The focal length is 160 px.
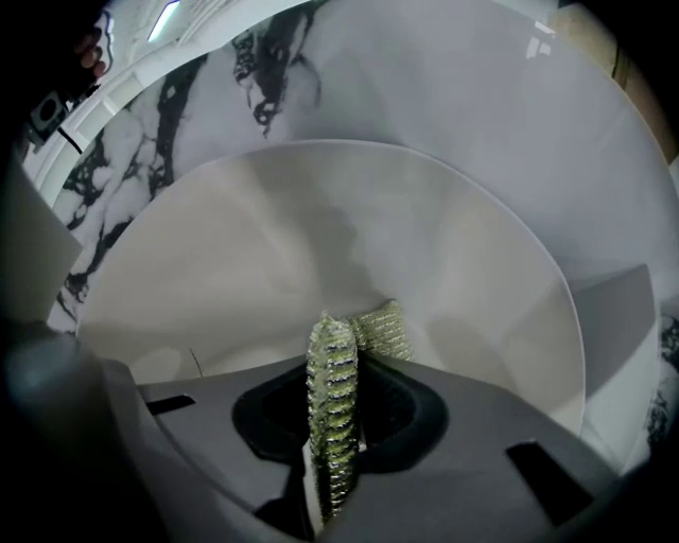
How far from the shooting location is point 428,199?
3.56 inches

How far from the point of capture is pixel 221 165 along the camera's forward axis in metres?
0.094

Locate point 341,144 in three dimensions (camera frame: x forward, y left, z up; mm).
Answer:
(91, 1, 88)

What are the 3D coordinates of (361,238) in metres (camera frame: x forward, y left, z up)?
(0.106, -0.012, 0.025)

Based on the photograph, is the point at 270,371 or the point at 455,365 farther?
the point at 455,365

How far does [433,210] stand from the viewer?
3.65 inches

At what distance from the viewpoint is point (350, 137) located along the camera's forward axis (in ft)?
0.282

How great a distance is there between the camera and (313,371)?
0.251 ft

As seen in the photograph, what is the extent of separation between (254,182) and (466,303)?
0.601 ft

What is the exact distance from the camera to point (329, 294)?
11.2cm

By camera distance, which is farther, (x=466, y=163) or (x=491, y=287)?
(x=491, y=287)

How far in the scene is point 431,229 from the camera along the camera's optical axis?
9.8 cm

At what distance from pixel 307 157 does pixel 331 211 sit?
0.047m

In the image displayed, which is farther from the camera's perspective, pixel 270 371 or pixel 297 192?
pixel 297 192

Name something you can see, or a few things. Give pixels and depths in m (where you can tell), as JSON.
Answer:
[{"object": "pale round pan", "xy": [317, 233], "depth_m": 0.108}, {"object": "green-silver mesh scrubber", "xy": [333, 408]}, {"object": "marble-patterned sink", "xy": [447, 95]}]

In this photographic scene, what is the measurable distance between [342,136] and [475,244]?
11.5 cm

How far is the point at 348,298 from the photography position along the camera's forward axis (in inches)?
4.40

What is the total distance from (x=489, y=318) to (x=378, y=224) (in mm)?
113
